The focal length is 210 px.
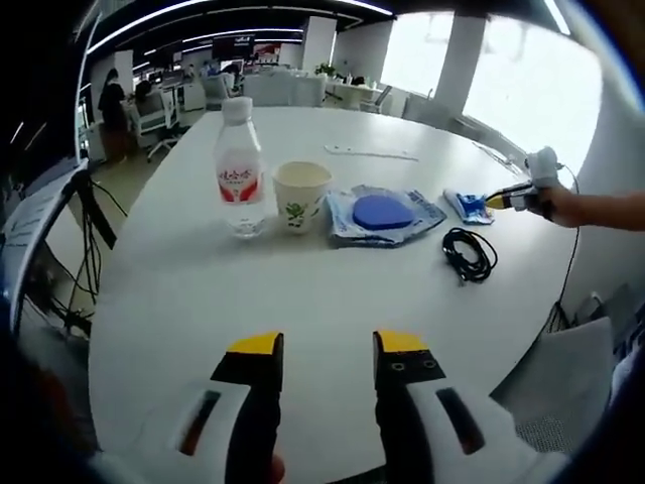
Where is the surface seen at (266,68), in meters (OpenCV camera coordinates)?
(-1.627, -4.490, 3.990)

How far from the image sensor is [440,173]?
0.551m

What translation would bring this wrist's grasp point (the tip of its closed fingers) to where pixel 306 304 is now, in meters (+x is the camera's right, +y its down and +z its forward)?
(-0.021, 0.018, 0.097)

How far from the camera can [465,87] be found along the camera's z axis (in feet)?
6.169

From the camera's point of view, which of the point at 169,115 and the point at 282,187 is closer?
the point at 282,187

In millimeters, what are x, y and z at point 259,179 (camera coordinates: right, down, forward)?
(-79, -68, 224)

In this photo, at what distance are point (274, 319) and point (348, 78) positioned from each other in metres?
3.675

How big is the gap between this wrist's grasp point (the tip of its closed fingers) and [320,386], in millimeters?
92

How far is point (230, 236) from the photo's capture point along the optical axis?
273 millimetres

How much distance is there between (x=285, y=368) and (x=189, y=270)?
0.543ft

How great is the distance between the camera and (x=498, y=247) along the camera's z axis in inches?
13.72

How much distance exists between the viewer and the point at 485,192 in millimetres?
545

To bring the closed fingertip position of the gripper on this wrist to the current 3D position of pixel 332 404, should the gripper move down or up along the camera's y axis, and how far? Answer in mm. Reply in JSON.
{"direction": "down", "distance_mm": 98}

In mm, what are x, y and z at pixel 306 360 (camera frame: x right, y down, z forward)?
(-21, 114, 179)

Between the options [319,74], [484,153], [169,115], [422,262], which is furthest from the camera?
[319,74]

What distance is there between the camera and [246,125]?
183 mm

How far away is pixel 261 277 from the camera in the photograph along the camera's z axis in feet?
0.775

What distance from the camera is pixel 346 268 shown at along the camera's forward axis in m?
0.263

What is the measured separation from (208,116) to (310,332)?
991 millimetres

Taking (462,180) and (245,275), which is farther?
(462,180)

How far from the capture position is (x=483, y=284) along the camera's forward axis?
271 mm

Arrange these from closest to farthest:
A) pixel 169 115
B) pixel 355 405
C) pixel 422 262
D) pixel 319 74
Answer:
1. pixel 355 405
2. pixel 422 262
3. pixel 169 115
4. pixel 319 74

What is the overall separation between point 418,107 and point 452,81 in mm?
1210

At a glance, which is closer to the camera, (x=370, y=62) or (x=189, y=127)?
(x=189, y=127)

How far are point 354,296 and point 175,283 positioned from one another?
0.714 ft

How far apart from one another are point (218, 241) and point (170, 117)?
2.805m

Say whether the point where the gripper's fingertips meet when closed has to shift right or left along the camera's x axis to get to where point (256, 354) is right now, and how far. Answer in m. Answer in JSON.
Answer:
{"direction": "left", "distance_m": 0.031}
